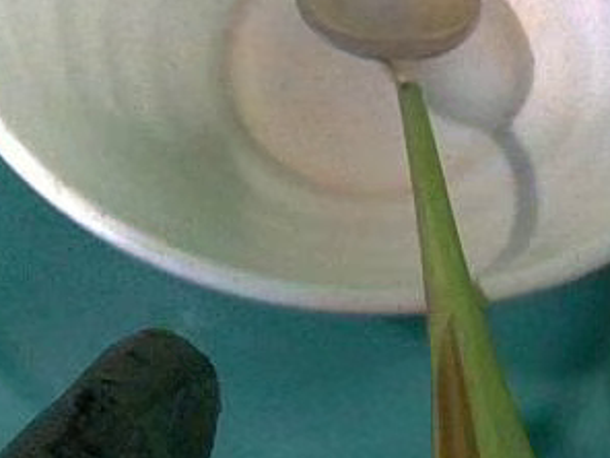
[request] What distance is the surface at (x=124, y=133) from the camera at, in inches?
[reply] Close to 6.4in.
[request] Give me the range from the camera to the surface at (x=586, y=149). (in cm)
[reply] Looks like 16.4cm.
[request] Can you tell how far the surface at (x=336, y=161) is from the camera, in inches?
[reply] I'd estimate 7.2in.
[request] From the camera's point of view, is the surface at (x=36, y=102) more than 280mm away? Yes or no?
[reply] no
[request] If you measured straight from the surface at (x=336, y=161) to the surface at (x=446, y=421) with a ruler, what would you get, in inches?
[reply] 3.9in
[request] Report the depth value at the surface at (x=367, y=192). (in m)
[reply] 0.177m from the camera.
